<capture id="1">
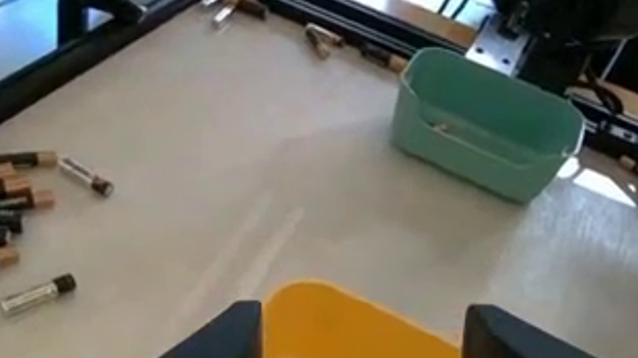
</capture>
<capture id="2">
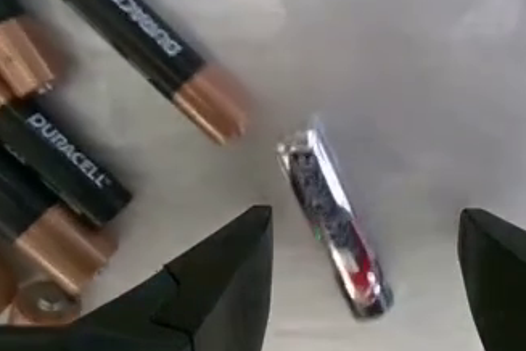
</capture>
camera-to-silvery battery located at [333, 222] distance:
10.8 centimetres
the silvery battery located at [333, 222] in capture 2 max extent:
4.4 centimetres
